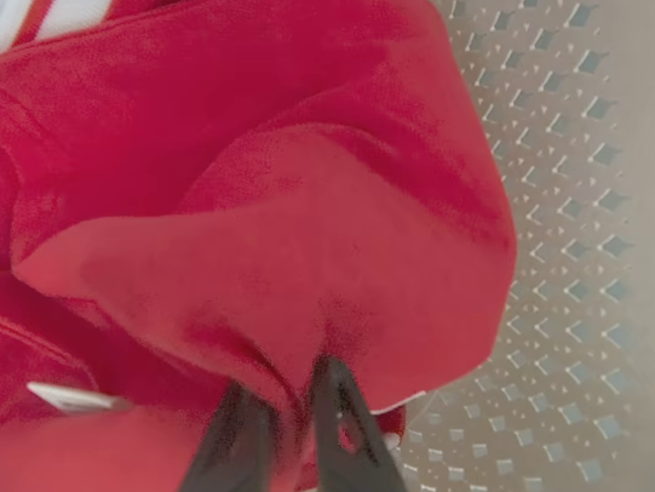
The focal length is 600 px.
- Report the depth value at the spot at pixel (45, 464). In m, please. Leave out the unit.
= 0.143
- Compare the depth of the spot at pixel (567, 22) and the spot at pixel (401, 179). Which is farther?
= spot at pixel (567, 22)
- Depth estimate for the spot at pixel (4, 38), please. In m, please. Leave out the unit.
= 0.125
